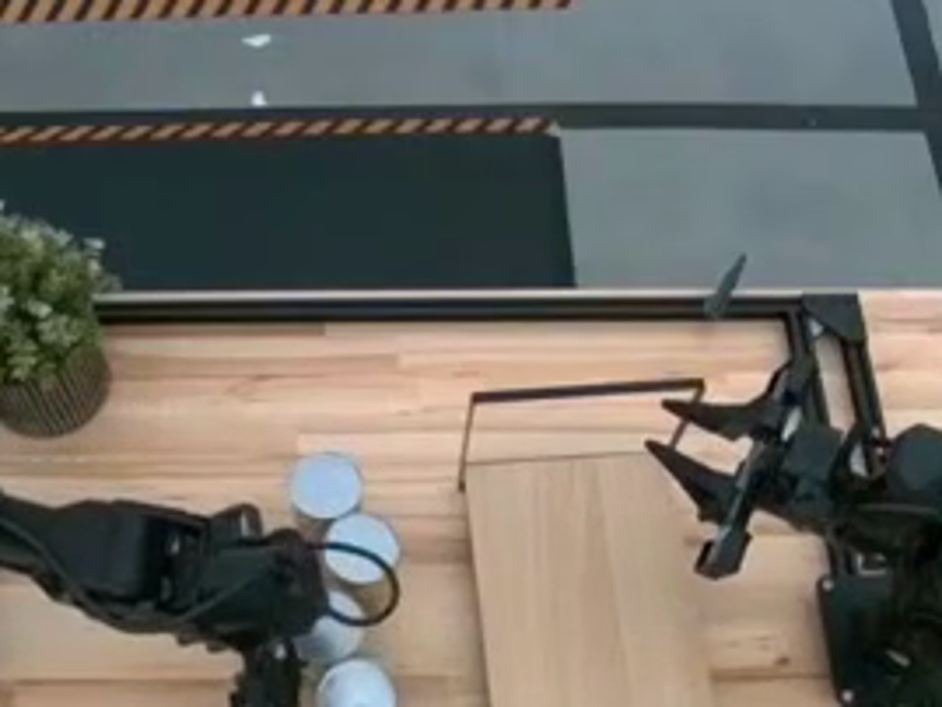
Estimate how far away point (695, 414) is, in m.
0.88
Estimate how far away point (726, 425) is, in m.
0.88
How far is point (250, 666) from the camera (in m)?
0.88
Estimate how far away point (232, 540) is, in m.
0.91
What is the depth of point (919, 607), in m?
0.90
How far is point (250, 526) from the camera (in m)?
0.91
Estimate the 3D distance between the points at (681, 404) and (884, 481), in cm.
15.8
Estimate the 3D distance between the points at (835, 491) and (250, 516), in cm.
45.5
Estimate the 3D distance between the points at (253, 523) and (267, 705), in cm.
15.0
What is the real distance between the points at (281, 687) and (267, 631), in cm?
4.4
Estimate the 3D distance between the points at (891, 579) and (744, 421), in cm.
20.7
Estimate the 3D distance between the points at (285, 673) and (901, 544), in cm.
47.9
